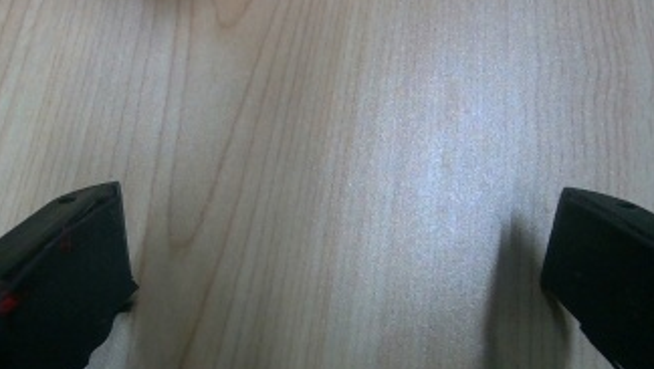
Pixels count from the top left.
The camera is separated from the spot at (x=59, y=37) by 11.1 cm.
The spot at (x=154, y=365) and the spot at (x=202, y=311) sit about 1.5 cm from each other.
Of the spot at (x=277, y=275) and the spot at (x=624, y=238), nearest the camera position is the spot at (x=624, y=238).
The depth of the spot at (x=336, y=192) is 10.3 cm.
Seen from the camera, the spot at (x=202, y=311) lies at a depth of 9.4 cm.
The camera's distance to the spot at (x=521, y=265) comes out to 10.2 cm.
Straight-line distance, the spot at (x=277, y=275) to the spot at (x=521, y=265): 5.5 cm.
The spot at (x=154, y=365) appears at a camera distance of 9.0 cm.
